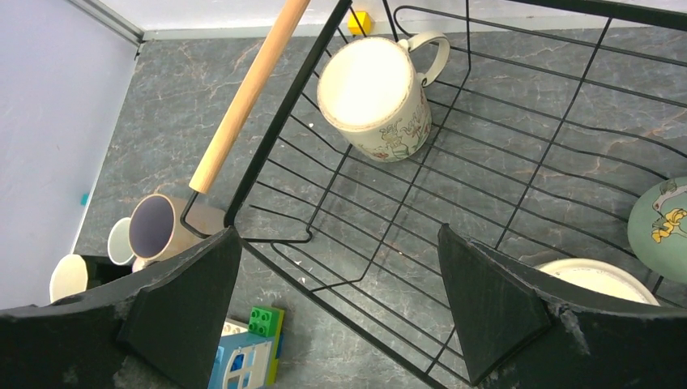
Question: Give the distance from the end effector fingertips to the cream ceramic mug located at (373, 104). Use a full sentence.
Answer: The straight-line distance between the gripper tips and the cream ceramic mug located at (373, 104) is 21.6 cm.

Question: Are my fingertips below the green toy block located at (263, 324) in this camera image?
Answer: No.

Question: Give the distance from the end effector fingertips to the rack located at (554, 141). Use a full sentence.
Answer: The straight-line distance between the gripper tips and the rack located at (554, 141) is 35.1 cm.

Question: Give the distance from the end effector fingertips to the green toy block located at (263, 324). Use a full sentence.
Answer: The straight-line distance between the gripper tips and the green toy block located at (263, 324) is 34.0 cm.

